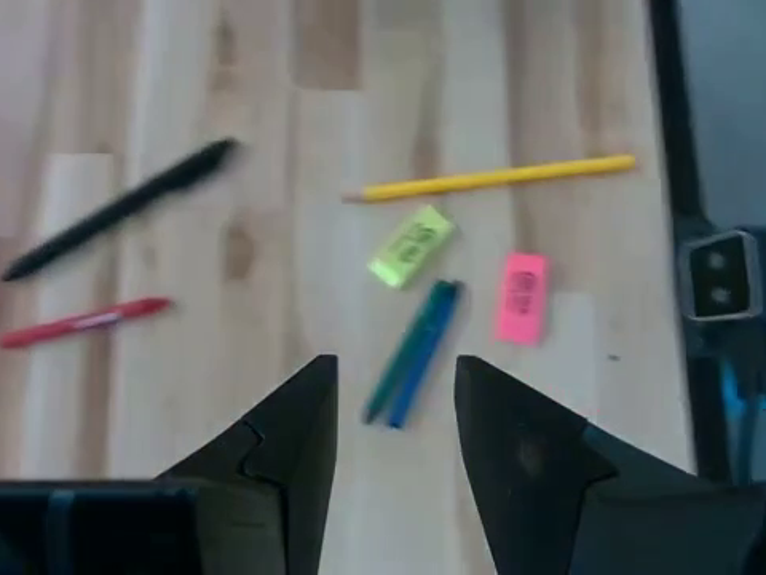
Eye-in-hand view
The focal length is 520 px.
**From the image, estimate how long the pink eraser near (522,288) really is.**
about 1.9 in

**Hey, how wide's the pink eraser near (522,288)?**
about 1.0 in

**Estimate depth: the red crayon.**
about 10.8 in

